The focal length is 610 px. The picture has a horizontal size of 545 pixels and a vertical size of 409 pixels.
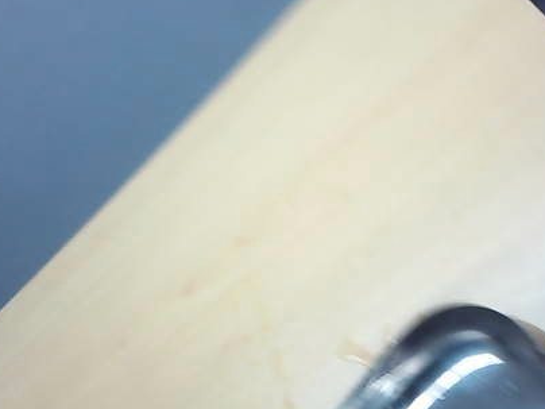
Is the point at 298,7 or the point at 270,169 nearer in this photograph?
the point at 270,169

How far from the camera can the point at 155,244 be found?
604 millimetres

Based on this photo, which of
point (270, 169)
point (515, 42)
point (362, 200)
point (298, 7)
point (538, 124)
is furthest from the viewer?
point (298, 7)

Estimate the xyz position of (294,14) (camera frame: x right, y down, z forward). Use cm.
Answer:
(2.2, -17.9, 59.3)

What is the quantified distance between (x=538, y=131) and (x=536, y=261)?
0.266ft

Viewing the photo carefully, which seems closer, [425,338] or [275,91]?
[425,338]

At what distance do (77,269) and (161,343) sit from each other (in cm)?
20.9

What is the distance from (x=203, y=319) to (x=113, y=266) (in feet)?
0.570

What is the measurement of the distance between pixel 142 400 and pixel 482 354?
324 millimetres

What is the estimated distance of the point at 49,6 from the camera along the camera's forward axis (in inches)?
49.35

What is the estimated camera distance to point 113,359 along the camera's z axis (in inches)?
22.50

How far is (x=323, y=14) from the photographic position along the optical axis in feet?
1.837

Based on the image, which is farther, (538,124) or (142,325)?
(142,325)

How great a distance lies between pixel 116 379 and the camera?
1.825ft

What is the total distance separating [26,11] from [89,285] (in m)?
0.794

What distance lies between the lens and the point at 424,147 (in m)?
0.414

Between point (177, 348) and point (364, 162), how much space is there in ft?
0.727

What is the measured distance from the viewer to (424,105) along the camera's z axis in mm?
429

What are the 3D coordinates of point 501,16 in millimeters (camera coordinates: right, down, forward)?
(153, -125, 412)

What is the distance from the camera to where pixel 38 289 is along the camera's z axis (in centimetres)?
74.2

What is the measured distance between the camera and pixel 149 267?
595 millimetres

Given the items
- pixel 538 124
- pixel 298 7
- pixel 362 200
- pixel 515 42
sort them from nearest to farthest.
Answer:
1. pixel 538 124
2. pixel 515 42
3. pixel 362 200
4. pixel 298 7

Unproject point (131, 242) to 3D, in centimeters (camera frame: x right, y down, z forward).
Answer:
(-14.4, 3.9, 63.7)
